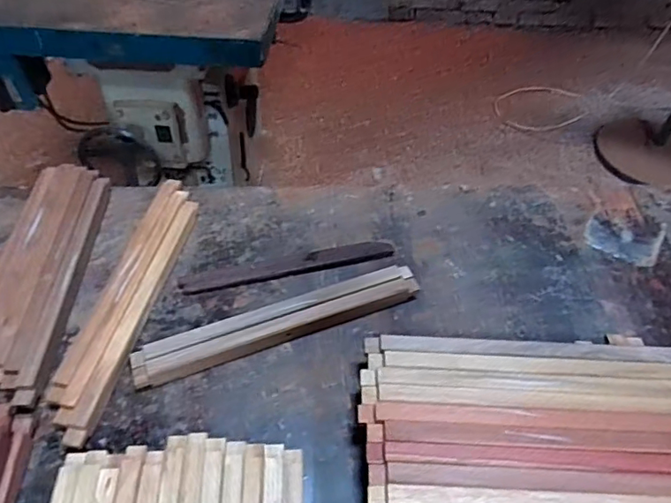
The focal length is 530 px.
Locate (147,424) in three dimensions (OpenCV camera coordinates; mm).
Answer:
(-209, 192, 585)

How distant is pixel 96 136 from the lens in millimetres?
1161

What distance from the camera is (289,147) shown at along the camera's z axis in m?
1.980

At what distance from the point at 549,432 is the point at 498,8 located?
2441 millimetres

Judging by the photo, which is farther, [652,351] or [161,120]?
[161,120]

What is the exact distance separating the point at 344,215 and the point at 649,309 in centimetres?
42.7

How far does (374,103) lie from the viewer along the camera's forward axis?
2.260 m

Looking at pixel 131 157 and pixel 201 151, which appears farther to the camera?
pixel 201 151

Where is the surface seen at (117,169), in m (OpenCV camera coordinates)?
(-0.519, -0.195, 1.255)

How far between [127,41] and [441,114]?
5.035 feet

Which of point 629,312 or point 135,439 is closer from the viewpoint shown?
point 135,439

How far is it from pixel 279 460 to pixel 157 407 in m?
0.159

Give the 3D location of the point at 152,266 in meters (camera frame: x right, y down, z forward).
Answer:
(-0.243, 0.019, 0.699)

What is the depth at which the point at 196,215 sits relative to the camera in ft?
2.560

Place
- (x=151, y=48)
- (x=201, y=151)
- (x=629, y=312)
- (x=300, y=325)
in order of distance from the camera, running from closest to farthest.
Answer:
(x=300, y=325) < (x=629, y=312) < (x=151, y=48) < (x=201, y=151)

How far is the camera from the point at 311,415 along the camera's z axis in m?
0.598

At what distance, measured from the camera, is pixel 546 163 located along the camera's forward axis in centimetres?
193.1

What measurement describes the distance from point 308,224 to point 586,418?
1.401 ft

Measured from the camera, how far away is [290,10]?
1.231 metres

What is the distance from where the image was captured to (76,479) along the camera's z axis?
51.4cm

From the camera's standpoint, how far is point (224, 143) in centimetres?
146.9

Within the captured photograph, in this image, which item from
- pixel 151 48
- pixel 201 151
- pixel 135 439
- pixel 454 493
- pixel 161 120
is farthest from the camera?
pixel 201 151

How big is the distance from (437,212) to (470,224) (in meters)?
0.052
